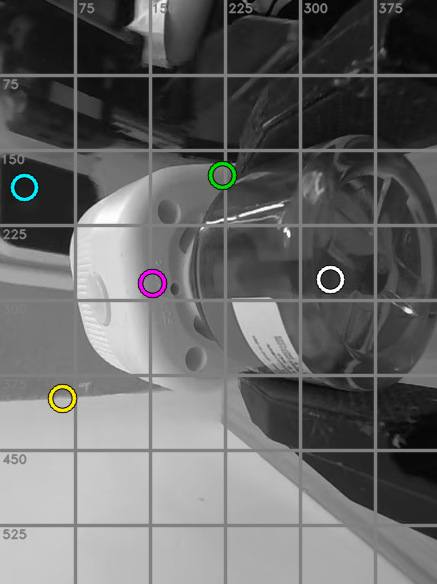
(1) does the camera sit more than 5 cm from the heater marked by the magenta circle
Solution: Yes
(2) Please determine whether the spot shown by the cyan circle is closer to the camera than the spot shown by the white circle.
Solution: No
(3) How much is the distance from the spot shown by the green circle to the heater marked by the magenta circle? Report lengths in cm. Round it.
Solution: 3
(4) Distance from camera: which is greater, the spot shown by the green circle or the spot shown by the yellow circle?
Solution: spot shown by the yellow circle
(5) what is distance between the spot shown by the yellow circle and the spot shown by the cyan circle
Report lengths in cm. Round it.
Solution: 54
